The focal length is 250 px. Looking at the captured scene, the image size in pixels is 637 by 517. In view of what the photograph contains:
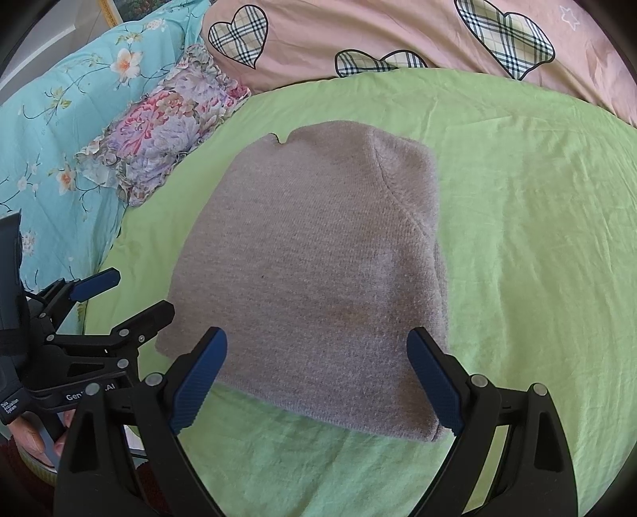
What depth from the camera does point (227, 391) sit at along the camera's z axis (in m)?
0.171

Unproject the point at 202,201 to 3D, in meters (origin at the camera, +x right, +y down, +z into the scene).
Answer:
(-0.181, -0.095, 0.353)

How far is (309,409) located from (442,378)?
85 millimetres

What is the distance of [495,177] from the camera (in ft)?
0.724

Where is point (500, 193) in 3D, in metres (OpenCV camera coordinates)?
(0.205, -0.076, 0.209)

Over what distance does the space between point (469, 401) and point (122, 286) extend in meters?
0.428

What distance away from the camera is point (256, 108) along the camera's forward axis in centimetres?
47.6

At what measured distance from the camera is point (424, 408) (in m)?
0.108

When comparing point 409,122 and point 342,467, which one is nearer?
point 342,467

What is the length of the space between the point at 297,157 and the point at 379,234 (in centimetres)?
14.8

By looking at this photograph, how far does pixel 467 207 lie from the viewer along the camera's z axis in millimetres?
211

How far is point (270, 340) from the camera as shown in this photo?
15.1 centimetres

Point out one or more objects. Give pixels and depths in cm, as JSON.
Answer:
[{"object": "grey knit garment", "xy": [315, 271], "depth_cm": 15.3}]

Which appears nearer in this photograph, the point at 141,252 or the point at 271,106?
the point at 141,252

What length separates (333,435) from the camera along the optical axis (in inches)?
5.31

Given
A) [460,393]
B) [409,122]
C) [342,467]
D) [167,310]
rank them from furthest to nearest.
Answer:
[409,122] > [167,310] > [342,467] > [460,393]

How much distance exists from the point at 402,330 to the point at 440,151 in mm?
245

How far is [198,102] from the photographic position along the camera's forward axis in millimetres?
479
